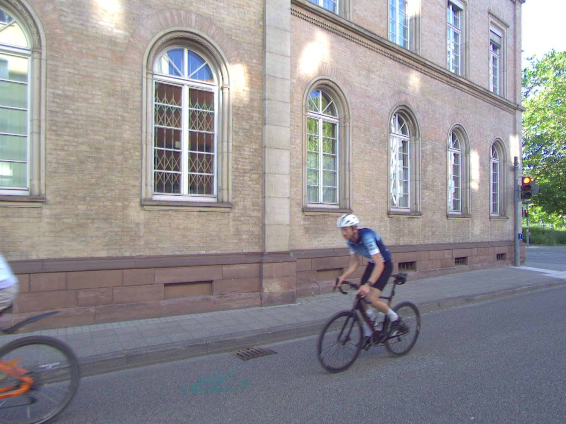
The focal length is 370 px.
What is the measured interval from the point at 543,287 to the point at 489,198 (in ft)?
18.6

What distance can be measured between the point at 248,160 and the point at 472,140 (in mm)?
9423

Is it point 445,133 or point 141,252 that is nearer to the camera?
point 141,252

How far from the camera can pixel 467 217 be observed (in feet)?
41.9

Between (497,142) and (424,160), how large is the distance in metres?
5.36

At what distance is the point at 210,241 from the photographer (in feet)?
21.1

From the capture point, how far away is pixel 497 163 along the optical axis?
14.7 meters

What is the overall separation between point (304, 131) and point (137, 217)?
392 cm

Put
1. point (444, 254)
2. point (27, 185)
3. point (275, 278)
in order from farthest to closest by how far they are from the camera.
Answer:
point (444, 254) → point (275, 278) → point (27, 185)

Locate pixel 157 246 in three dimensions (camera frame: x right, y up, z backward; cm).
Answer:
(-204, -54, -597)

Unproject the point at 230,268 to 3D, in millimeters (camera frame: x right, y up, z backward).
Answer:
(-935, -952, -6524)

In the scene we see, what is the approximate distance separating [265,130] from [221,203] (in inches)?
62.7

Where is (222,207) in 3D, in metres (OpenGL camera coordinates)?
(-1.07, 0.08, -6.56)

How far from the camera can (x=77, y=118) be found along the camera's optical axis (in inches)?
214

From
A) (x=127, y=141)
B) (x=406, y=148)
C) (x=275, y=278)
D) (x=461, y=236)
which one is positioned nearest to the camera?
(x=127, y=141)

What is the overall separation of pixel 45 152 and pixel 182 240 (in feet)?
7.74

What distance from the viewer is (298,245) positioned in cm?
785

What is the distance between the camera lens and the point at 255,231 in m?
6.89

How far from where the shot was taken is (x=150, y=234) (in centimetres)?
593

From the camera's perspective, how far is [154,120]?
6398 mm

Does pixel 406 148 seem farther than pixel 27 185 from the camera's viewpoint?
Yes

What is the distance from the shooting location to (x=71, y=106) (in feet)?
17.5
